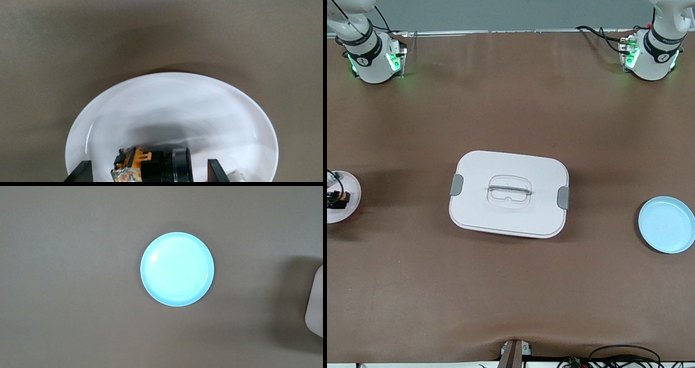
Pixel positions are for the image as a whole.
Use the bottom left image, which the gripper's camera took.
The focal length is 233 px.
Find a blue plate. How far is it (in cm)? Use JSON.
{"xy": [177, 269], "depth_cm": 59.9}
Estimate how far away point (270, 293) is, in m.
0.622
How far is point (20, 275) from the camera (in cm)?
59.3
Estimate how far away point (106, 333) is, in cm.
62.2
